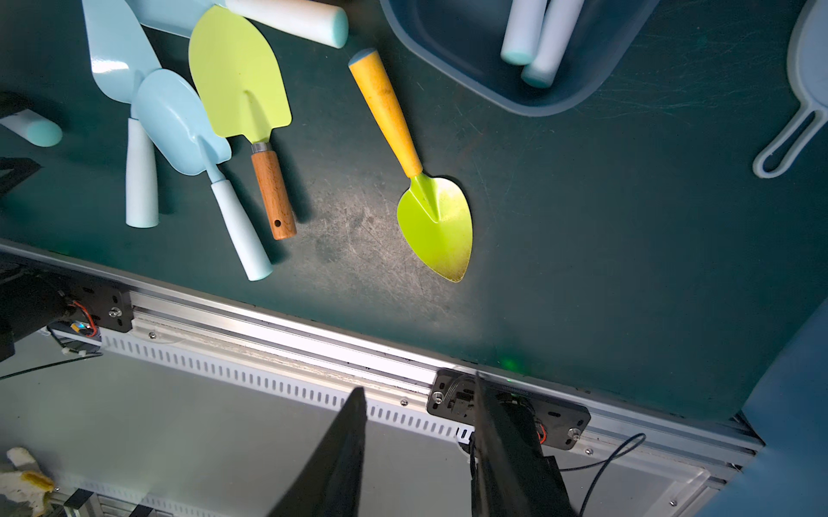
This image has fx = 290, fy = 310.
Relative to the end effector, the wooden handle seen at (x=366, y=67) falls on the left.
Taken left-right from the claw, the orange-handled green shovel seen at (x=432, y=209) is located 0.5in right.
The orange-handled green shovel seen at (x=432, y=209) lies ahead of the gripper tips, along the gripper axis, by 8.4in.
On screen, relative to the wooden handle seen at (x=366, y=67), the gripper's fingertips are lower.
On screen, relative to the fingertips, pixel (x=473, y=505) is lower.
